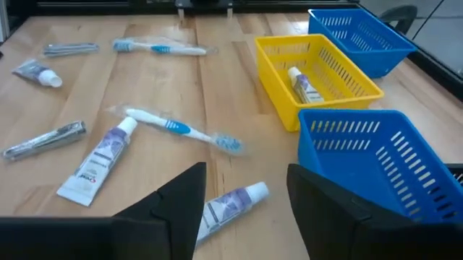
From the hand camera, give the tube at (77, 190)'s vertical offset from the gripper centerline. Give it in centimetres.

down by 7.5cm

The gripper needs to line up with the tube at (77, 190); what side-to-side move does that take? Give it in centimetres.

left by 15.6cm

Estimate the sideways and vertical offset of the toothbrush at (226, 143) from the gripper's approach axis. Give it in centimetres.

left by 1.4cm, then down by 4.6cm

